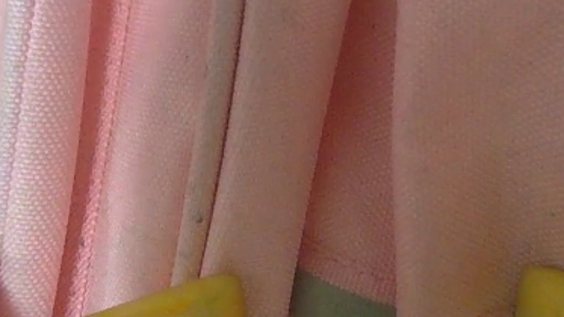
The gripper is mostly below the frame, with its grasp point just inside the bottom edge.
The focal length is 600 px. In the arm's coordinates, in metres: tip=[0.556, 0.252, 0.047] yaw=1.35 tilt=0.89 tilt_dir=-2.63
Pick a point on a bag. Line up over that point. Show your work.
Bag: pixel (343, 14)
Going straight down, the gripper lands at: (380, 304)
Gap right in the image ≈ 0.003 m
Gap up in the image ≈ 0.044 m
Image right, in the arm's axes = (cos(yaw), sin(yaw)) = (cos(1.35), sin(1.35)) = (0.219, 0.976)
Image up, in the arm's axes = (-sin(yaw), cos(yaw)) = (-0.976, 0.219)
Move = gap right · image right + gap up · image up = 0.003 · (0.219, 0.976) + 0.044 · (-0.976, 0.219) = (-0.042, 0.013) m
Goal = tip + move = (0.556, 0.252) + (-0.042, 0.013) = (0.514, 0.265) m
Distance to move = √((-0.042)² + 0.013²) = 0.044 m
Lined up before moving (within 0.02 m)? 0.044 ≥ 0.02, so no
